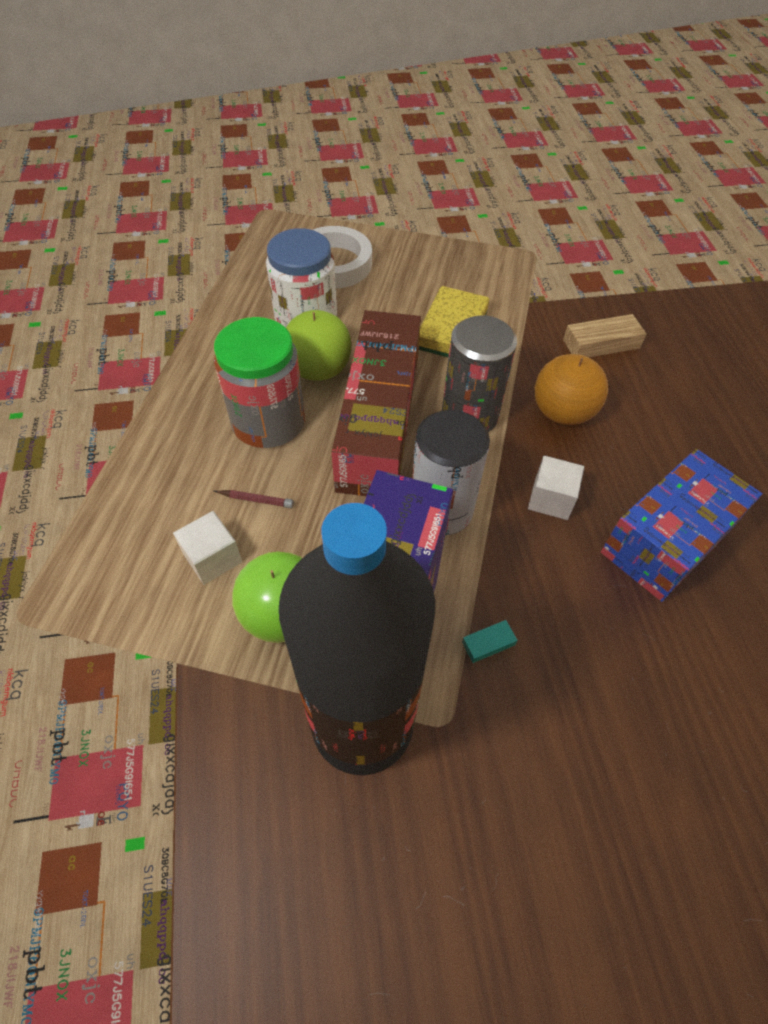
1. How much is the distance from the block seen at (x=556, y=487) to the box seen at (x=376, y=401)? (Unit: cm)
About 20.2 cm
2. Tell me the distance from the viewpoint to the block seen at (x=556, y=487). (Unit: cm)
About 64.7 cm
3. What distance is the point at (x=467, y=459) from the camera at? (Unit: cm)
About 56.3 cm
